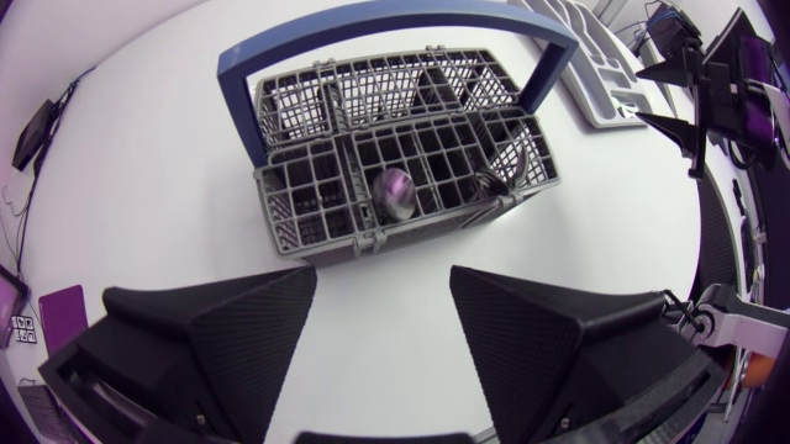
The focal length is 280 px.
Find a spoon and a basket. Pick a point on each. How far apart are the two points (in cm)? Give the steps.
Spoon: pixel (394, 191), depth ≈ 15.2 cm
Basket: pixel (309, 196), depth ≈ 18.2 cm
Offset in the image plane ≈ 5.5 cm
Depth offset = 18.2 - 15.2 = 3.0 cm
Distance = sqrt(offset in the image plane^2 + depth offset^2) = sqrt(5.5^2 + 3.0^2) = 6.3 cm
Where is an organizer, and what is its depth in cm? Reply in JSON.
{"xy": [606, 74], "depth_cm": 38.9}
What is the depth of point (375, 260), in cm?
28.1
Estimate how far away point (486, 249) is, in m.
0.292
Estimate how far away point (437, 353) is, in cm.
25.3
